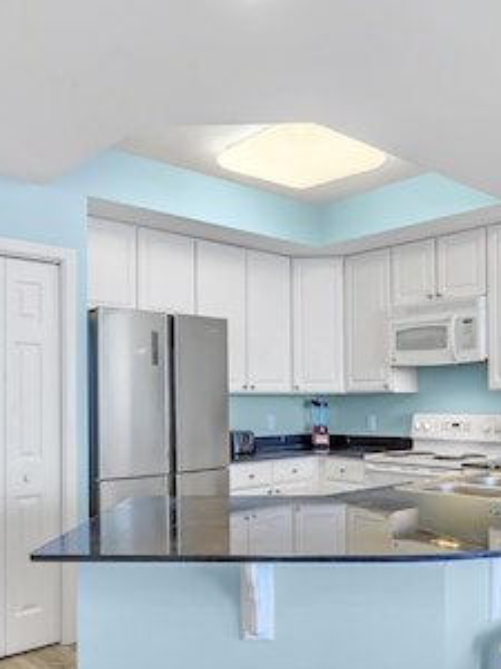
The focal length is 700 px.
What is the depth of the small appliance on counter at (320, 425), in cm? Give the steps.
Edge pixels: (319, 399), (321, 452)
Physical size ≈ 40.9 cm
Apparent size = √((321 - 319)² + (452 - 399)²) = 53 px
Depth = focal length × physical size / apparent size = 700 × 40.9 / 53 = 540.2 cm
